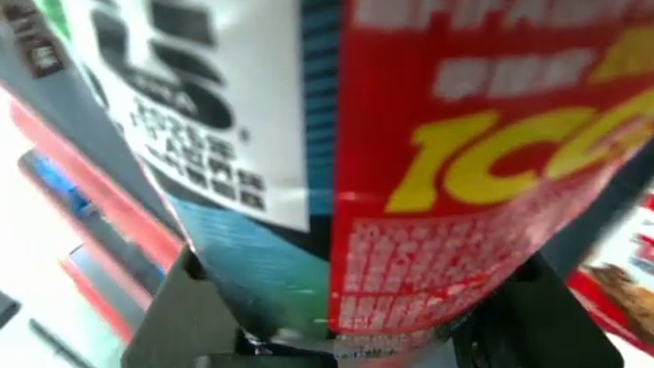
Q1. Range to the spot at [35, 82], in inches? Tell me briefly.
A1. From the viewpoint of this photo, the spot at [35, 82] is 19.1 inches away.

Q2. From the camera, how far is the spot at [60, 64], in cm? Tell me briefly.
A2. The spot at [60, 64] sits 47.2 centimetres from the camera.

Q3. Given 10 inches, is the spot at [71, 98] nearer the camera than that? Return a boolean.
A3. false

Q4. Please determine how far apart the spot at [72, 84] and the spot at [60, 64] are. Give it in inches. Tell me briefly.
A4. The estimated distance from the spot at [60, 64] to the spot at [72, 84] is 1.0 inches.

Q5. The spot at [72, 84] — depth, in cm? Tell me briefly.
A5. The z-distance from the camera to the spot at [72, 84] is 48.3 centimetres.

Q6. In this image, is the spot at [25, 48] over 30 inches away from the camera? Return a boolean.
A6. false

